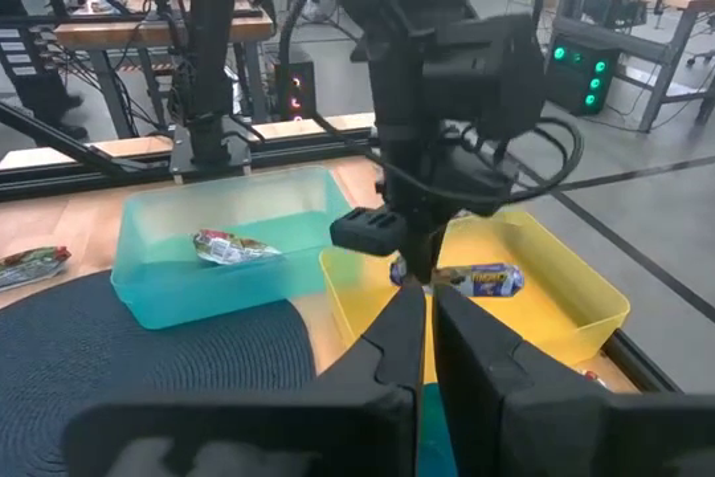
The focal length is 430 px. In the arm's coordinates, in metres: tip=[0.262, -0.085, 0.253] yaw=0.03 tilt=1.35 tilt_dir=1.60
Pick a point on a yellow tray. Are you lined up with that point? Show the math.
Yellow tray: at (567, 310)
Spot straight below the gripper: below the image
Error right in the image ≈ 0.191 m
Error up in the image ≈ 0.261 m
Image right, in the arm's axes = (cos(yaw), sin(yaw)) = (cos(0.03), sin(0.03)) = (1.000, 0.030)
Image up, in the arm's axes = (-sin(yaw), cos(yaw)) = (-0.030, 1.000)
Move = error right · image right + error up · image up = 0.191 · (1.000, 0.030) + 0.261 · (-0.030, 1.000) = (0.183, 0.267) m
Goal = tip + move = (0.262, -0.085) + (0.183, 0.267) = (0.445, 0.182) m
Length of the move = √(0.183² + 0.267²) = 0.324 m
Lined up (within 0.02 m)? 0.324 ≥ 0.02, so no
